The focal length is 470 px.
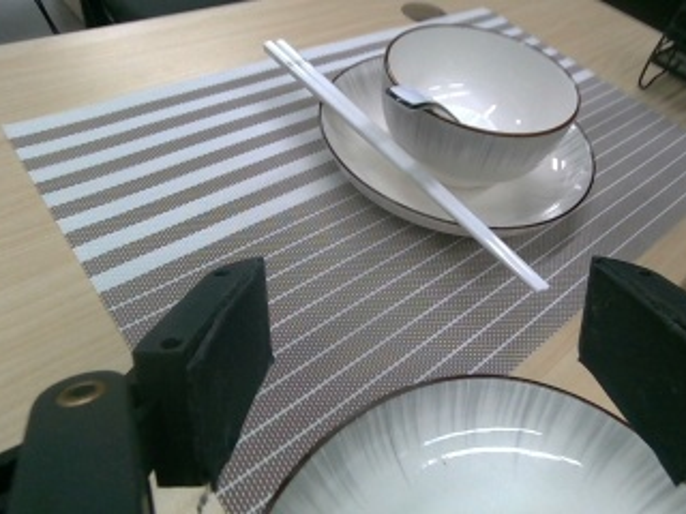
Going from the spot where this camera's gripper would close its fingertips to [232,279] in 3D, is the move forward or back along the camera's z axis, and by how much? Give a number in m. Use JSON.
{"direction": "back", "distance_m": 0.034}

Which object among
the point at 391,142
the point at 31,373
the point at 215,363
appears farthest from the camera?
the point at 391,142

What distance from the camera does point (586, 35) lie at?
48.4 centimetres

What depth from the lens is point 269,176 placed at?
296 millimetres

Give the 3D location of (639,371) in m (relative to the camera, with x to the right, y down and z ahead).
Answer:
(0.051, 0.020, 0.075)

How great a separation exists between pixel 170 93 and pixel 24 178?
0.113m

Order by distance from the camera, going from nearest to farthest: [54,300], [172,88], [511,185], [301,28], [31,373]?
[31,373] → [54,300] → [511,185] → [172,88] → [301,28]

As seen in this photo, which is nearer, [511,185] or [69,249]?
[69,249]

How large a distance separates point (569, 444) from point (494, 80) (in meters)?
0.227

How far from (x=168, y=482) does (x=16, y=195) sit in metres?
0.266

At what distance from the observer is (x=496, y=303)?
0.251 m

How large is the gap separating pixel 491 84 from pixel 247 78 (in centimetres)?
18.4

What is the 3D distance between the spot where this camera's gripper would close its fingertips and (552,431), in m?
0.112

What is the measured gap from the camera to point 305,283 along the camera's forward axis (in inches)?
9.78

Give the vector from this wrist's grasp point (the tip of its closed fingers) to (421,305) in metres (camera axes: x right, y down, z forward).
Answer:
(0.023, 0.019, 0.134)

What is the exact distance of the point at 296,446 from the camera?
19.7 centimetres

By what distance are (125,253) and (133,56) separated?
0.639ft

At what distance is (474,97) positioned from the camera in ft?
0.993

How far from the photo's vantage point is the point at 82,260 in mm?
245

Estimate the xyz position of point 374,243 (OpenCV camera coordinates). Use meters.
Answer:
(0.019, -0.008, 0.270)

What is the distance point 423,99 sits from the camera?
0.211 m

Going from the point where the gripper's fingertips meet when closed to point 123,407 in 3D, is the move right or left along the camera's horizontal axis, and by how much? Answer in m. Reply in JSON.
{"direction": "left", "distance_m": 0.044}

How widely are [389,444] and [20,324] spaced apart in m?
0.175

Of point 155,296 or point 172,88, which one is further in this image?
point 172,88

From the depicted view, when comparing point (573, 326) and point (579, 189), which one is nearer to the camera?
point (573, 326)

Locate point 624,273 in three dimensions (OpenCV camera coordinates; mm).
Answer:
(51, 3, 79)

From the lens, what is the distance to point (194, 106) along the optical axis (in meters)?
0.334
